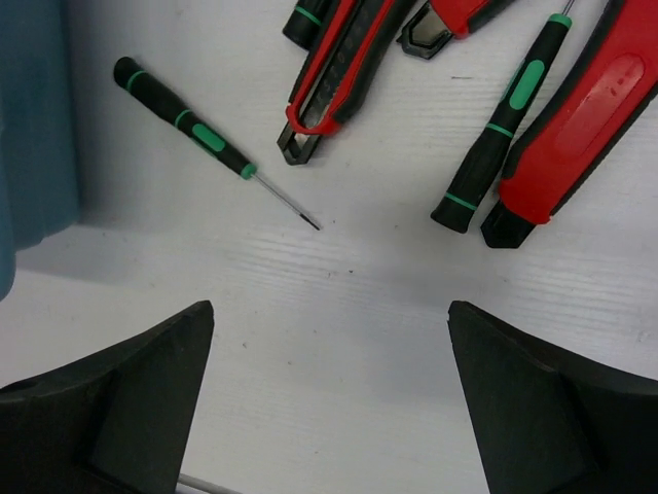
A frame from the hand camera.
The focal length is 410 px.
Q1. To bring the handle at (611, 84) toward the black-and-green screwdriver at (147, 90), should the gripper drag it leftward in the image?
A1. yes

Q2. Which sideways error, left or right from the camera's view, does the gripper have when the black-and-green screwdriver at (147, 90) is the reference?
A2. right

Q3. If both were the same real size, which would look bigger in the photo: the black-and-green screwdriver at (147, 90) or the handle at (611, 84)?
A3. the handle

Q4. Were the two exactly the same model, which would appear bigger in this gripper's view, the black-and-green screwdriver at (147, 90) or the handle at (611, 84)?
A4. the handle

